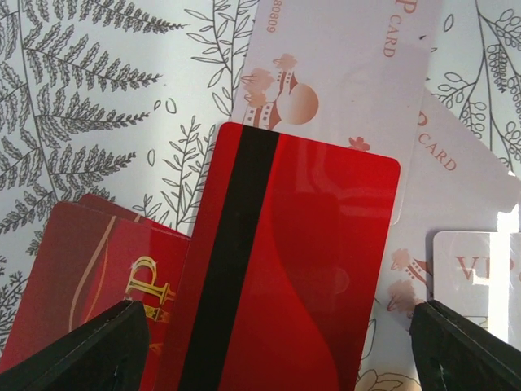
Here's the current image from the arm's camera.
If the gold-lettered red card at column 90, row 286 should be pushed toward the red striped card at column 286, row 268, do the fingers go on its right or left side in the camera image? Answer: left
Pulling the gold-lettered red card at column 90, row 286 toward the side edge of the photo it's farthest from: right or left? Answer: right
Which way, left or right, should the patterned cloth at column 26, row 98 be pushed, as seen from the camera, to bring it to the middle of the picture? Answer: right
